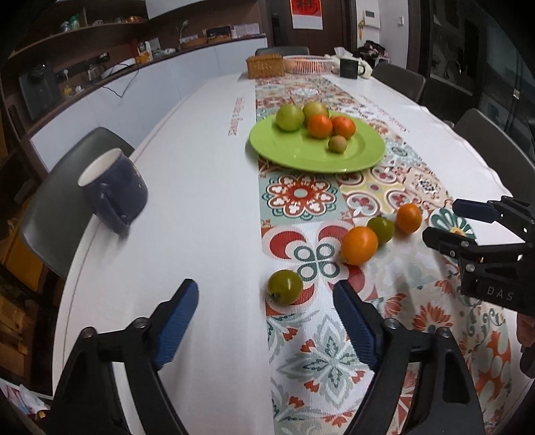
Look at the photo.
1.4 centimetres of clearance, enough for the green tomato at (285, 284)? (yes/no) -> no
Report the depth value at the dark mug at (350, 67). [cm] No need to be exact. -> 62 centimetres
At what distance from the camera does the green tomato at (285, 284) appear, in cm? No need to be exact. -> 15 centimetres
